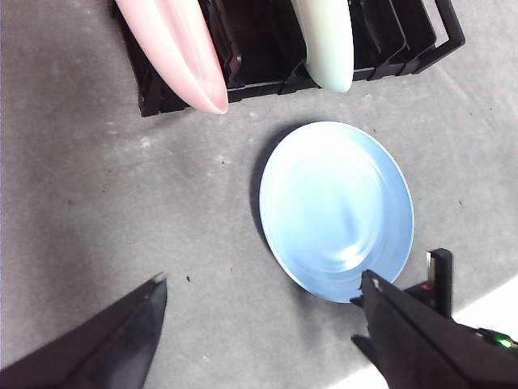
[INFO] gripper-frame offset to the pink plate @ (170,30): Left 60 mm, up 86 mm, forward 146 mm
[INFO] TCP to the blue plate @ (337,211) along tool axis: 289 mm
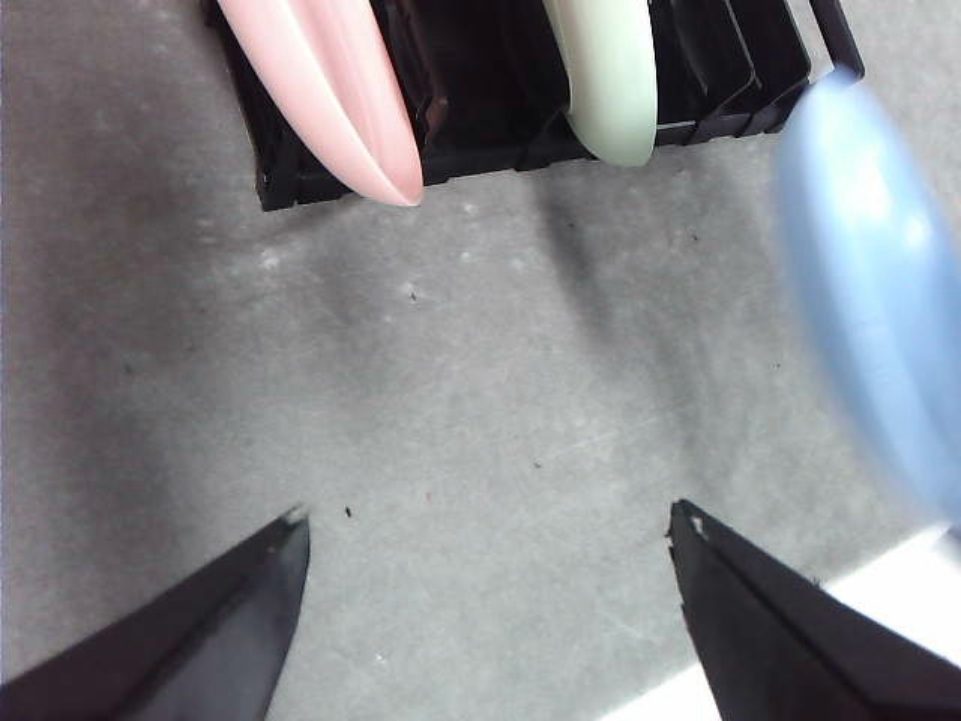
[INFO] gripper-frame offset to the pink plate @ (319,56): Left 59 mm, up 87 mm, forward 148 mm
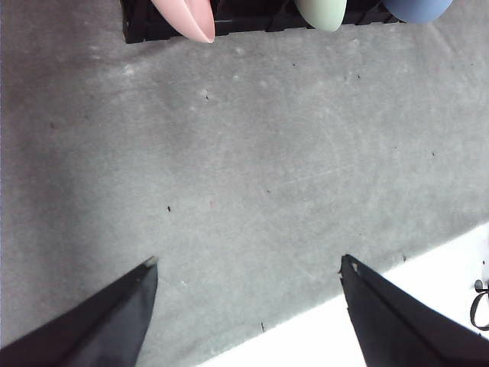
[INFO] gripper-frame offset to the pink plate @ (191,17): Left 43 mm, up 95 mm, forward 170 mm
